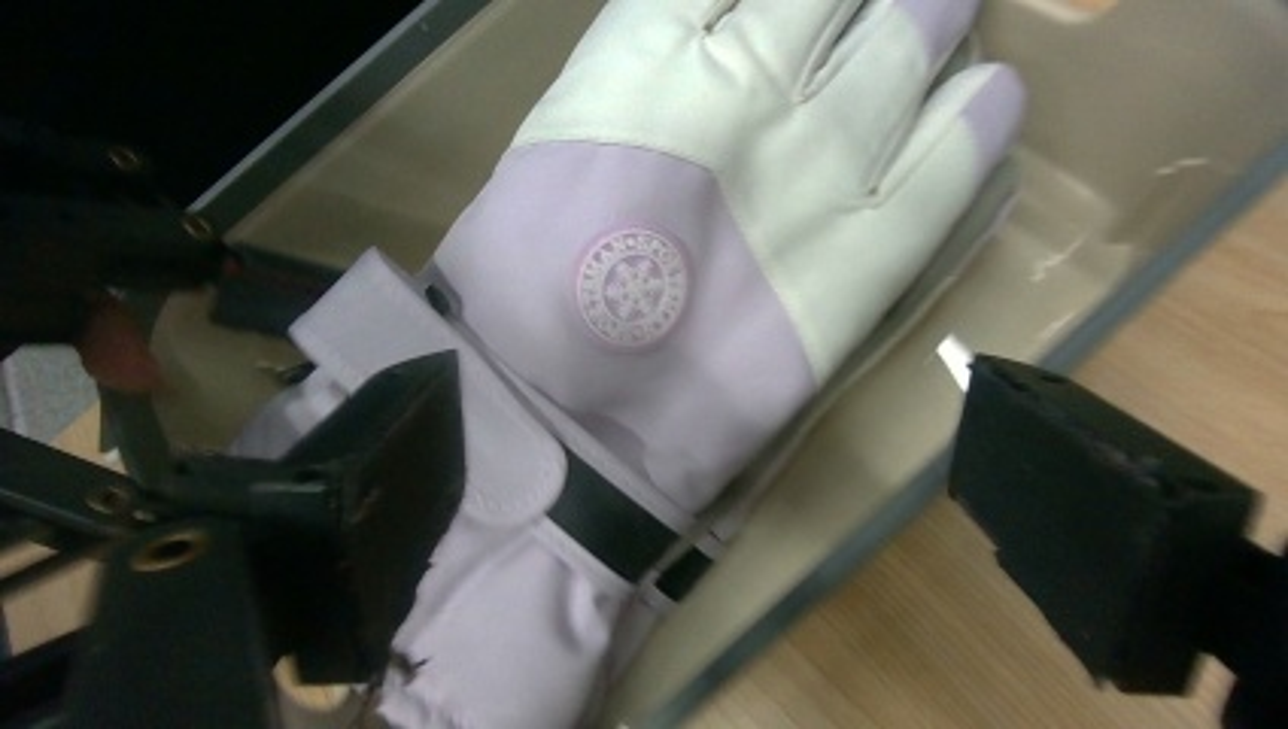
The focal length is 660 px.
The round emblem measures 1 inch across.
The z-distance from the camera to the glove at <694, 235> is 6 inches.
